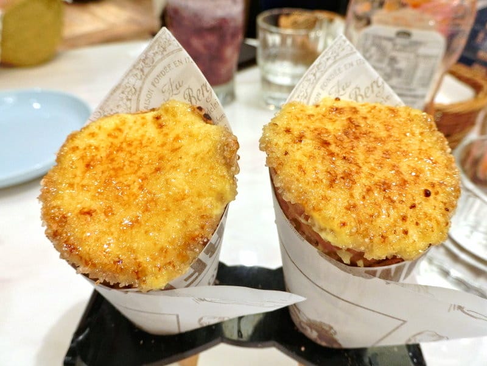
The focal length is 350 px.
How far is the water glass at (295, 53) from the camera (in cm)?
39.3
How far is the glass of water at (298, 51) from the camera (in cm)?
39.3
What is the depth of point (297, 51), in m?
0.35
